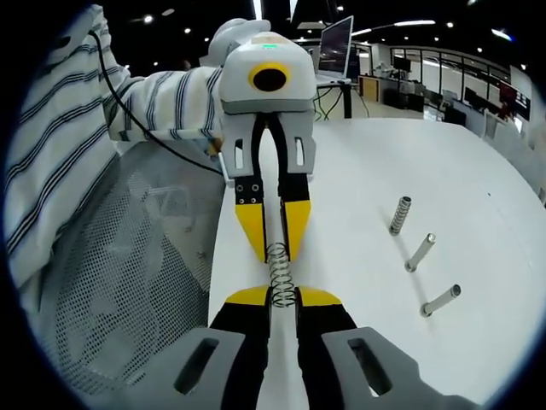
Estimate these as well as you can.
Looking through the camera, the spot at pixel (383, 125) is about 50.2 centimetres away.
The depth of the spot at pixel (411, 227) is 20.6 centimetres.
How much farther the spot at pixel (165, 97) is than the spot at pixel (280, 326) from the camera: 3.6 centimetres.
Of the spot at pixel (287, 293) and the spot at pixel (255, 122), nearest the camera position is the spot at pixel (287, 293).
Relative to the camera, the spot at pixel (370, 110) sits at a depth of 314.8 centimetres.
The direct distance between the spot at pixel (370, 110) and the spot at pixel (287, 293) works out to 422.5 centimetres.
